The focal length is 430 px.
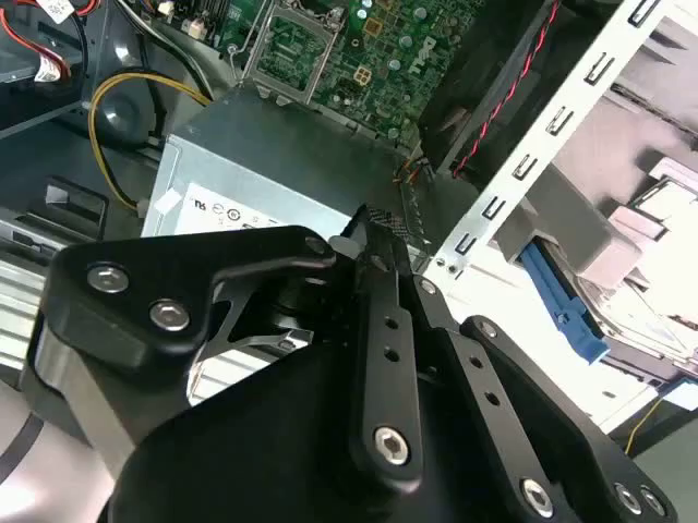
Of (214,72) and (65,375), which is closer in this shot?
(65,375)

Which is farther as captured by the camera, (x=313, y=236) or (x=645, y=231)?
(x=645, y=231)

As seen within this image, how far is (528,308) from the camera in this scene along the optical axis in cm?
44.3

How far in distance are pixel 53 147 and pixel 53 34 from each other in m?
0.07

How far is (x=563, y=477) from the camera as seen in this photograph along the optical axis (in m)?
0.09

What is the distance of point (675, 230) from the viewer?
379mm

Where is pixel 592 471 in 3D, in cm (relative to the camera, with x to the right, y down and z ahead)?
(4.6, 4.0, 8.0)

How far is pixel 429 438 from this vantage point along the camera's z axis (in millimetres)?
77

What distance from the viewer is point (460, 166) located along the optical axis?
7.92 inches

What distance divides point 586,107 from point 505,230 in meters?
0.22

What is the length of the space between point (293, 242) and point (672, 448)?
2.21m

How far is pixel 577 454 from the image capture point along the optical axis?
85 millimetres

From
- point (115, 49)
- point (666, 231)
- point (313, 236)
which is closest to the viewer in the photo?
point (313, 236)

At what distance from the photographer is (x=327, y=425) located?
2.81 inches

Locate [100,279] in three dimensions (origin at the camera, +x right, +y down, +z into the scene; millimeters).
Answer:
(-42, 3, 73)

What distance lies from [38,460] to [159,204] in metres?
0.28

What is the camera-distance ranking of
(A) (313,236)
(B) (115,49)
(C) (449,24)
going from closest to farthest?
(A) (313,236), (C) (449,24), (B) (115,49)

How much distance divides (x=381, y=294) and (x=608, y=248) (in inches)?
7.37

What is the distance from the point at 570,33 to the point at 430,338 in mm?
143

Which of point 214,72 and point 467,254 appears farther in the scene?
point 214,72

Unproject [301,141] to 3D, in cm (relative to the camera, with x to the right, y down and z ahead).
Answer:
(-2.8, -7.3, 26.8)

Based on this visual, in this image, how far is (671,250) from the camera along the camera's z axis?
400 mm

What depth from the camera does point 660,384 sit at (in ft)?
0.90
